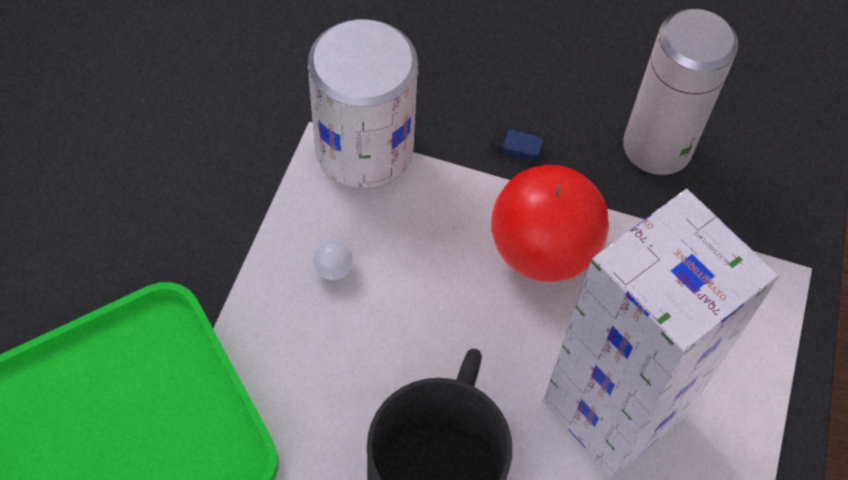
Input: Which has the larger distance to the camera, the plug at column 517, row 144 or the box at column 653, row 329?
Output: the plug
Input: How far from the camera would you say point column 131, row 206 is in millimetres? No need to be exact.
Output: about 827 millimetres
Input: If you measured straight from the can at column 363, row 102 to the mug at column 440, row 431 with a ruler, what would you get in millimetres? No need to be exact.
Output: about 222 millimetres
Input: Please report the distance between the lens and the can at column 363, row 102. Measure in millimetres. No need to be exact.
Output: about 747 millimetres
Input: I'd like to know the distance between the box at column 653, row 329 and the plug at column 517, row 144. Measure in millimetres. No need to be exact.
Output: about 304 millimetres
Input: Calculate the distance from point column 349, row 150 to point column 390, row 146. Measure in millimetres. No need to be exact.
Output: about 29 millimetres
